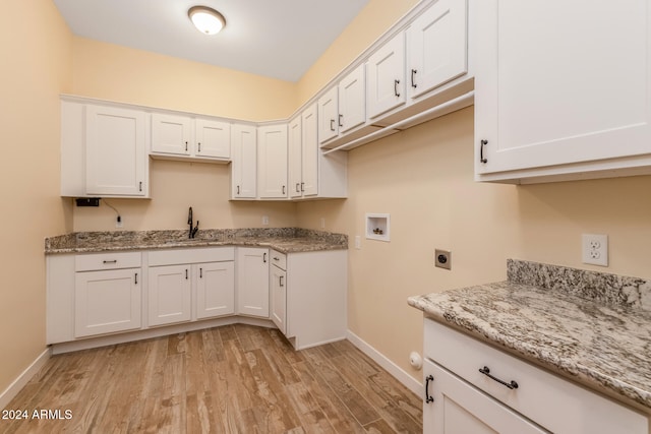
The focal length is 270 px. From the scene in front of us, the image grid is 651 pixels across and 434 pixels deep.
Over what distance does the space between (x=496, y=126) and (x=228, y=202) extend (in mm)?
3149

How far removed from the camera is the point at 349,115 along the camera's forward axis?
2.13 metres

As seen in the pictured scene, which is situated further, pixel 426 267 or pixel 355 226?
pixel 355 226

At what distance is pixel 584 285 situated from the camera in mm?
1085

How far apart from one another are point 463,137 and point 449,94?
11.4 inches

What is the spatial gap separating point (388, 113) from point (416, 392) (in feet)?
6.21

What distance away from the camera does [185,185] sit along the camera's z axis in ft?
11.0

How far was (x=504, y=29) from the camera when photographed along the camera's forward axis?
1042 mm

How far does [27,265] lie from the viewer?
207 cm

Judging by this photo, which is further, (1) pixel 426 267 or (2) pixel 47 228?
(2) pixel 47 228

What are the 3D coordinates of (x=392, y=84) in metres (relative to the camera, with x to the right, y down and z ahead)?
(0.41, -0.82, 1.70)

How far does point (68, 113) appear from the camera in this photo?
260 cm

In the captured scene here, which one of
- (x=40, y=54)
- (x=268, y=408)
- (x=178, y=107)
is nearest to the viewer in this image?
(x=268, y=408)

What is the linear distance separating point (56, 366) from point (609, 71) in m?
3.74

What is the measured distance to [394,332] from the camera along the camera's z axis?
2133 mm

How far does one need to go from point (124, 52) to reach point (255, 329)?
343cm

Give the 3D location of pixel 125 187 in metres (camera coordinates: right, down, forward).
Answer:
(-2.05, -0.30, 2.82)

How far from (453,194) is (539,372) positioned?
1.10 meters

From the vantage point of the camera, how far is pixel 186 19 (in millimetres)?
2652

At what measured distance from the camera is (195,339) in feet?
8.98

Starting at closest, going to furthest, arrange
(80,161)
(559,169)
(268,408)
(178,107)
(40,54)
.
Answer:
(559,169)
(268,408)
(40,54)
(80,161)
(178,107)

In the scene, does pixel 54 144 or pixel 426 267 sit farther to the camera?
pixel 54 144

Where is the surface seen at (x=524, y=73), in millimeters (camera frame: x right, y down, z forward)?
(713, -514, 985)
